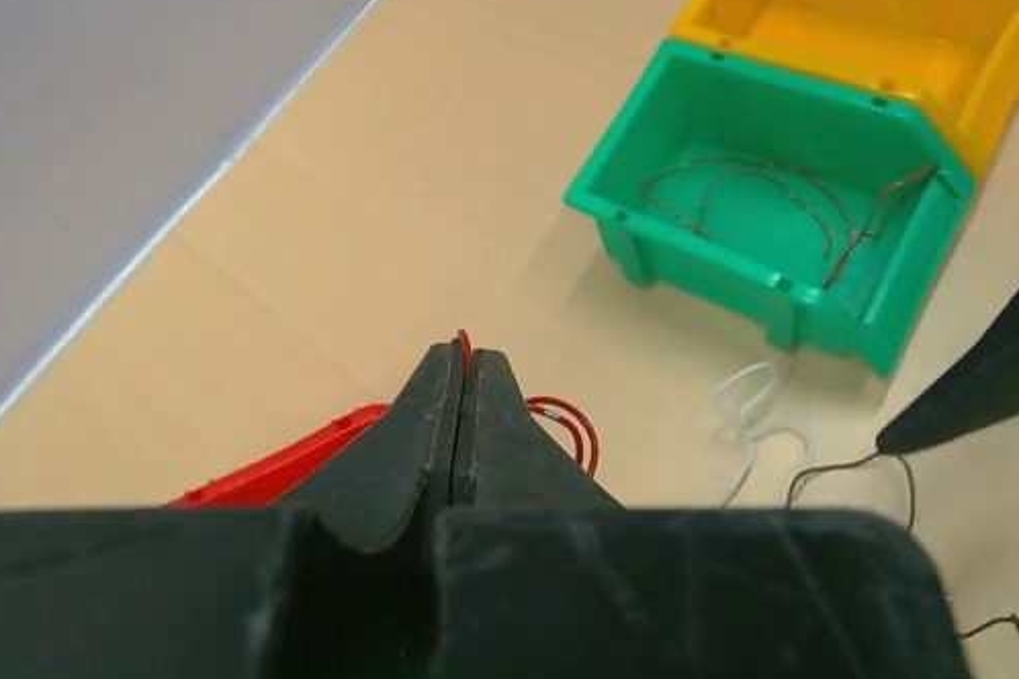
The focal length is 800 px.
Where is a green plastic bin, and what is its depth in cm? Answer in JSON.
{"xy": [803, 201], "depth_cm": 47.1}
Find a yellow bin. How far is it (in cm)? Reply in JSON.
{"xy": [929, 17], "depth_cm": 48.5}
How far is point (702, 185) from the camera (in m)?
0.492
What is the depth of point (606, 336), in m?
0.472
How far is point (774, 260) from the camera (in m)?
0.460
